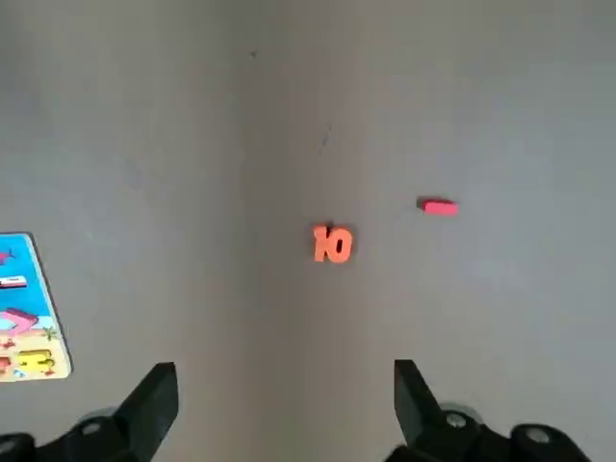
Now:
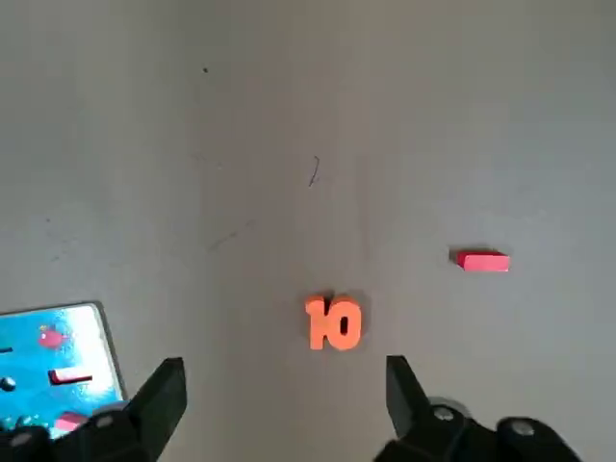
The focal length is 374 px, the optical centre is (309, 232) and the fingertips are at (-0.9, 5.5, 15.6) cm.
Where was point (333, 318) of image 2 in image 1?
[332, 240]
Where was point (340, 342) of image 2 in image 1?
[335, 257]
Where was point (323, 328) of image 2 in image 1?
[325, 247]
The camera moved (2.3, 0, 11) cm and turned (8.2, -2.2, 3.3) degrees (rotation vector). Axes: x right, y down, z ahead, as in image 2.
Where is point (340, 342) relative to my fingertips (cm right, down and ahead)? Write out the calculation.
In image 1: (335, 257)
Lens distortion: small
Without the rotation = (335, 257) rotated by (-8.2, 2.2, -3.3) degrees = (353, 310)
Shift in y = 310 − 342 = -32 px
Pixels from centre = 310 − 232 = 78 px
Depth = (focal length × move down − pixels from centre × move ahead) / shift = (374 × 0 − 78 × 11) / (-32) = (0 − 858) / (-32) = -858 / (-32) = 26.8 cm
Right of the camera = (x − centre x) × depth / focal length = (340 − 309) × 26.8 / 374 = 2.2 cm
Down from the camera = (y − centre y) × depth / focal length = (342 − 232) × 26.8 / 374 = 7.9 cm
From the fingertips = (right, down, depth) − fingertips = (2.2, 7.9, 26.8) − (-0.9, 5.5, 15.6) = (3.1, 2.4, 11.2) cm
If I closed now, would that point be between the fingertips? no
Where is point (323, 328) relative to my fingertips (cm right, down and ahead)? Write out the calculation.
In image 1: (325, 247)
Lens distortion: small
Without the rotation = (325, 247) rotated by (-8.2, 2.2, -3.3) degrees = (342, 300)
Shift in y = 300 − 328 = -28 px
Pixels from centre = 300 − 232 = 68 px
Depth = (focal length × move down − pixels from centre × move ahead) / shift = (374 × 0 − 68 × 11) / (-28) = (0 − 748) / (-28) = -748 / (-28) = 26.7 cm
Right of the camera = (x − centre x) × depth / focal length = (323 − 309) × 26.7 / 374 = 1.0 cm
Down from the camera = (y − centre y) × depth / focal length = (328 − 232) × 26.7 / 374 = 6.9 cm
From the fingertips = (right, down, depth) − fingertips = (1.0, 6.9, 26.7) − (-0.9, 5.5, 15.6) = (1.9, 1.4, 11.1) cm
If I closed now, would that point be between the fingertips? no
